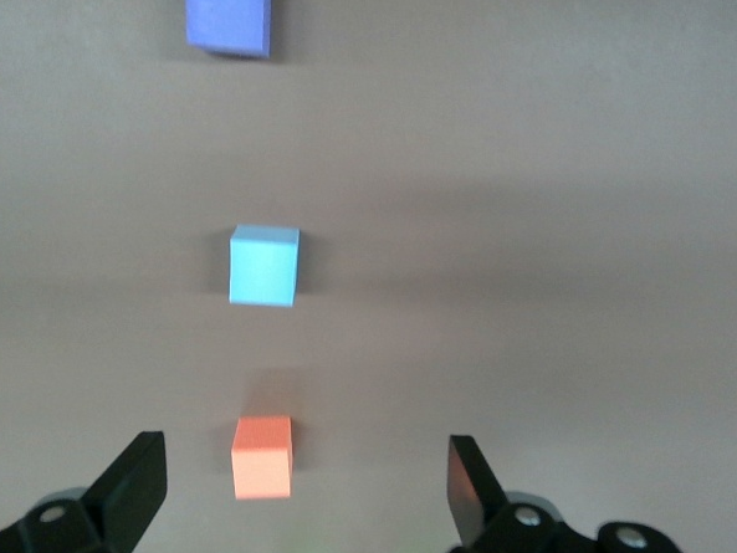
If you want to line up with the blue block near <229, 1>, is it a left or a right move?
I'm going with left.
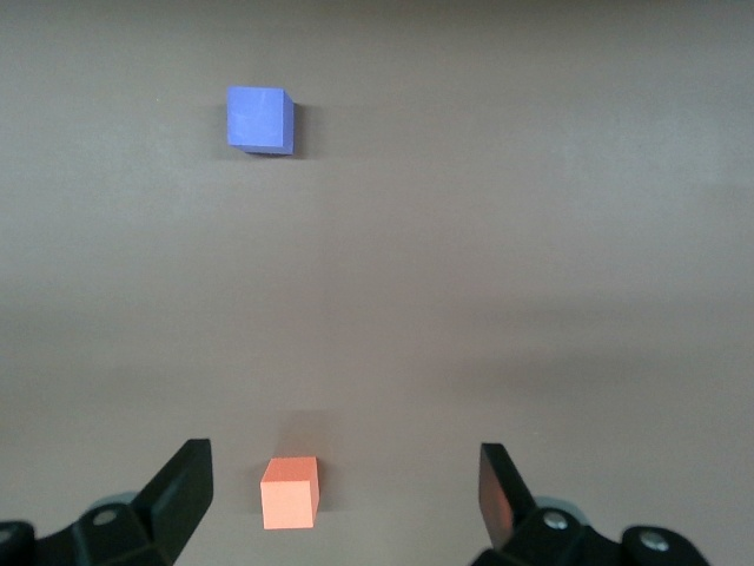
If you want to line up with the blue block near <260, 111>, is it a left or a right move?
I'm going with left.
